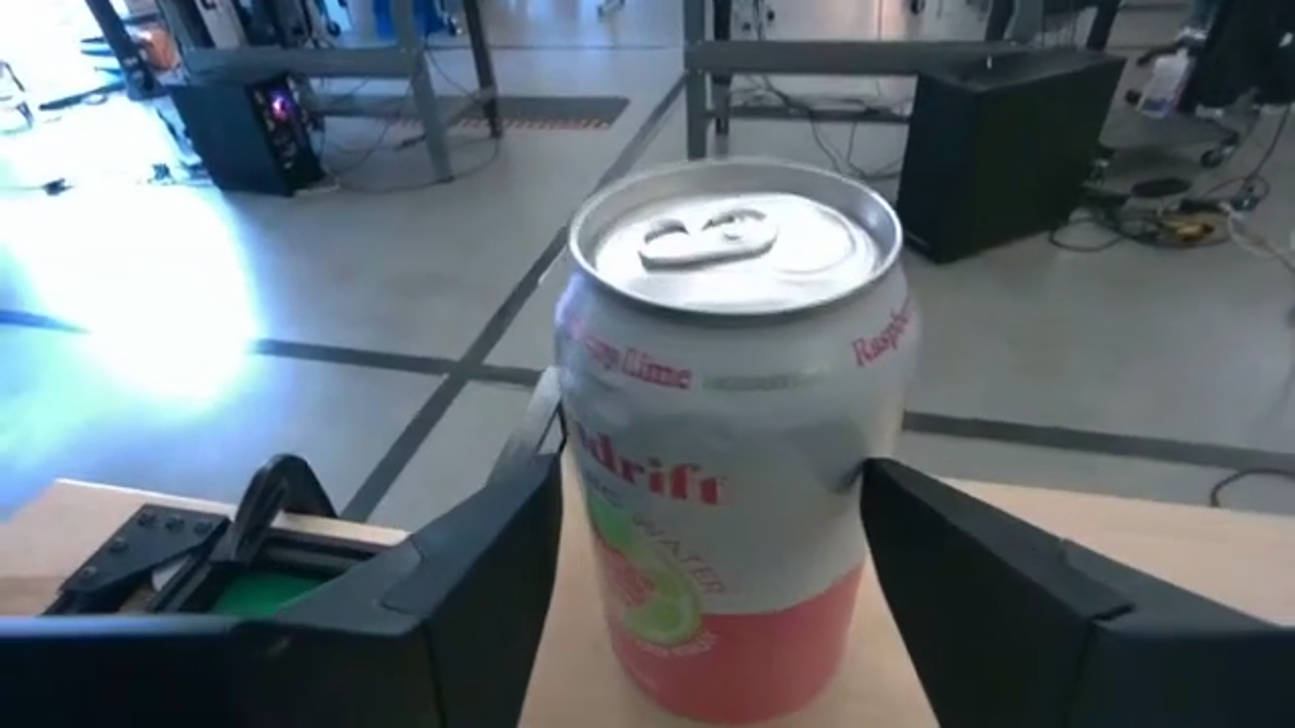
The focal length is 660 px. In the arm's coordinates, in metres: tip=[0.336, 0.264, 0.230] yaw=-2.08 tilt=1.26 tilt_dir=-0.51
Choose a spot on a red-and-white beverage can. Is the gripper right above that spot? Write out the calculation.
Red-and-white beverage can: pixel (739, 314)
Spot straight below the gripper: (714, 485)
Gap right in the image ≈ 0.002 m
Gap up in the image ≈ 0.008 m
Image right, in the arm's axes = (cos(yaw), sin(yaw)) = (cos(-2.08), sin(-2.08)) = (-0.487, -0.873)
Image up, in the arm's axes = (-sin(yaw), cos(yaw)) = (0.873, -0.487)
Move = gap right · image right + gap up · image up = 0.002 · (-0.487, -0.873) + 0.008 · (0.873, -0.487) = (0.006, -0.006) m
Target = tip + move = (0.336, 0.264) + (0.006, -0.006) = (0.342, 0.258) m
Distance to move = √(0.006² + (-0.006)²) = 0.008 m
Lined up (within 0.02 m)? 0.008 < 0.02, so yes
